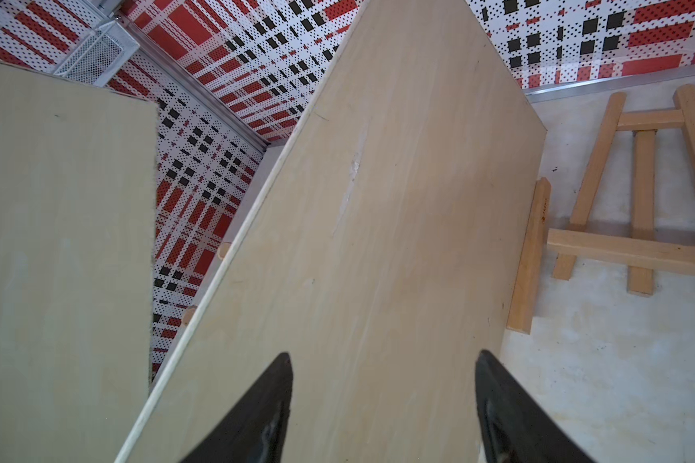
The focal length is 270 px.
Operator: How far to the left or right of where the gripper is pointing is the small wooden easel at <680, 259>, in inches? Use signs: + is right.
Robot: 12.1
Operator: By how much should the gripper move forward to bring its tips level with the board at <370, 265>, in inches?
Robot: 4.4
Operator: Sighting down the gripper, is the board at <370, 265> within 2 inches of that line? Write 1 for yes and 0 for no.
Robot: 1
